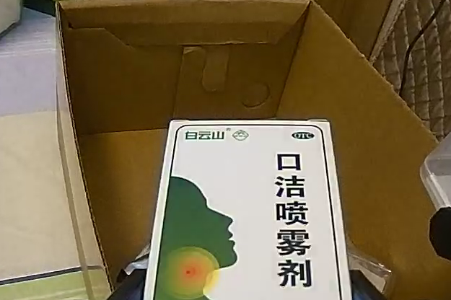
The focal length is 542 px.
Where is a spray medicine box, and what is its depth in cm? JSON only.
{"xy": [253, 269], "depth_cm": 13.8}
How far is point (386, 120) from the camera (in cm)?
36.7
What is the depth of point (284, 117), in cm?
50.5
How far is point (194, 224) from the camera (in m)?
0.148
